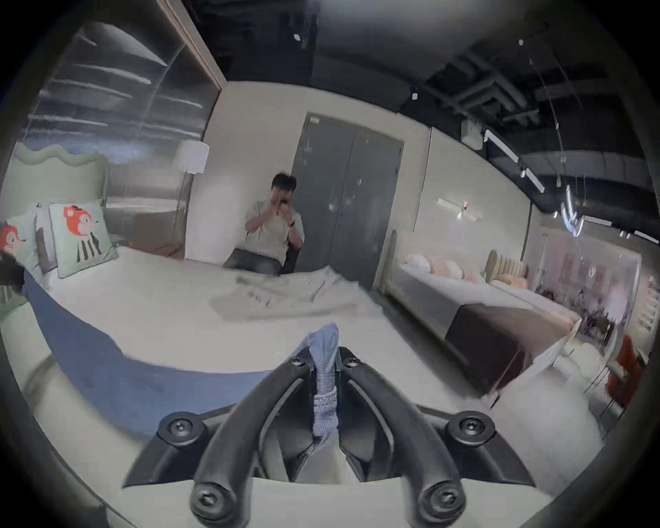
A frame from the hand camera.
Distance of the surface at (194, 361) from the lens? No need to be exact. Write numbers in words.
thirty-three centimetres
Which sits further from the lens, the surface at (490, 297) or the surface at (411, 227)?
the surface at (411, 227)
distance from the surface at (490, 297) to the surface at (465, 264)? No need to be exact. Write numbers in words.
one hundred nine centimetres
